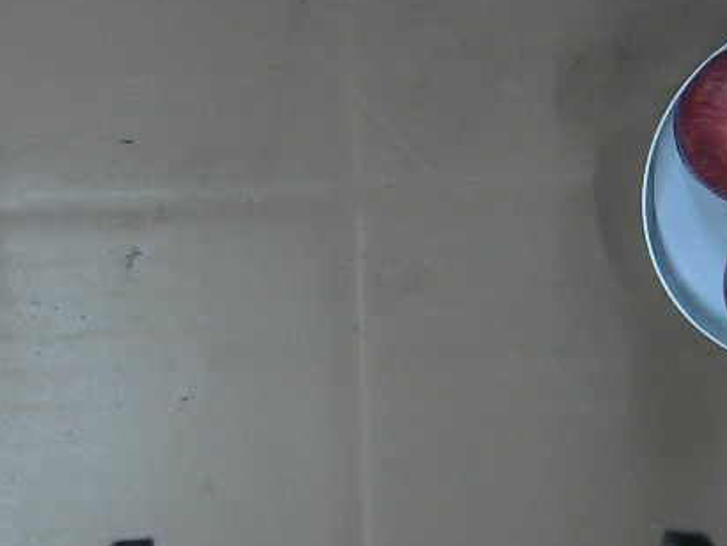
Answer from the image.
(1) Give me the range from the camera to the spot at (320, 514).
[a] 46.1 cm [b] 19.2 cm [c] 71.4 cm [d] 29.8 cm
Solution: a
